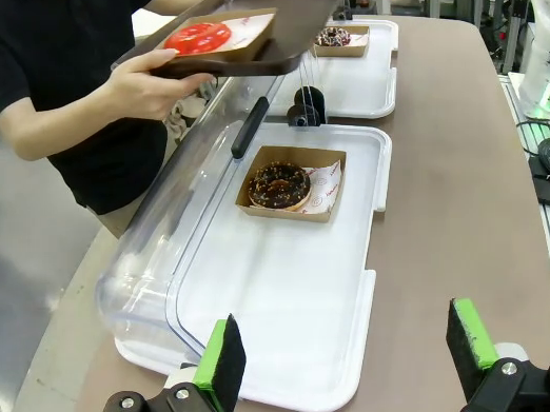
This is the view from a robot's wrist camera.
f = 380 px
Width of the chocolate donut @ 280,185 please. Report lengths in centimetres.
9.2 cm
